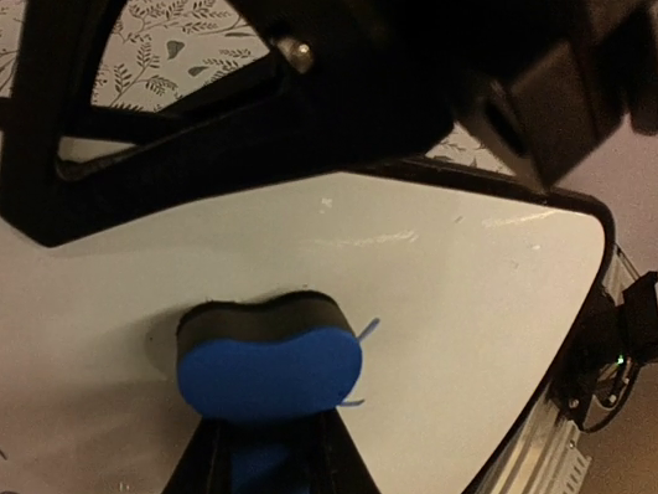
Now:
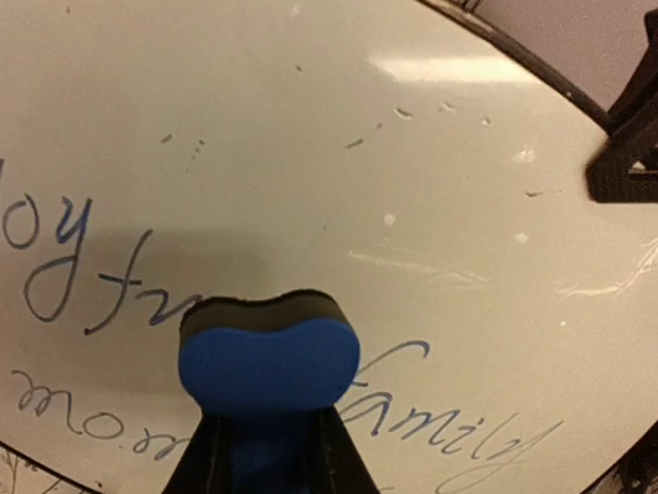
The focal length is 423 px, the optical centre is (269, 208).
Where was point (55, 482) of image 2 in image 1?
out of view
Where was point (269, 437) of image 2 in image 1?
on the gripper
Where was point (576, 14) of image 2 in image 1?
out of view
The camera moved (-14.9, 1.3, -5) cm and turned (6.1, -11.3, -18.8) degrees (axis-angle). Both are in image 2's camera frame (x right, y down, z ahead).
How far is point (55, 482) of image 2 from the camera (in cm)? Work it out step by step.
In image 1: out of view, so can't triangulate
Estimated depth ≈ 21.5 cm
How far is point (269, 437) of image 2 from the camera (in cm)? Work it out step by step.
In image 1: it moves with the camera, so can't triangulate
Estimated depth ≈ 8.2 cm
